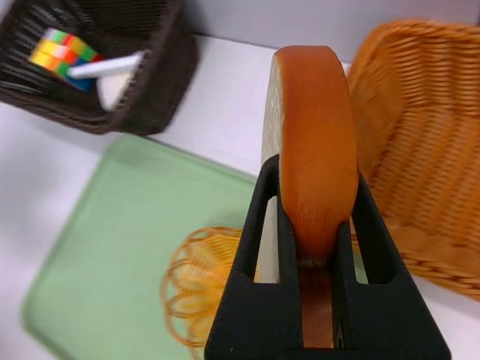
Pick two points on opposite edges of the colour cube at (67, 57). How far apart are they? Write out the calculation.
True span ≈ 5.9 cm
Endpoints: (57, 76), (79, 38)
Span in pixels = √((79 − 57)² + (76 − 38)²) = 44 px
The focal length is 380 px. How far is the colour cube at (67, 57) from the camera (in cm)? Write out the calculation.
Distance = focal length × true span / span in pixels = 380 × 5.9 / 44 = 51.0 cm
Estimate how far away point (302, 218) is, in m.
0.094
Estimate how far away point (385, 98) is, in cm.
35.6
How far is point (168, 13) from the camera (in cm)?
40.4
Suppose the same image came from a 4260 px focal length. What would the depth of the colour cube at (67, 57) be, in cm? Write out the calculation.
Distance = focal length × true span / span in pixels = 4260 × 5.9 / 44 = 571.2 cm
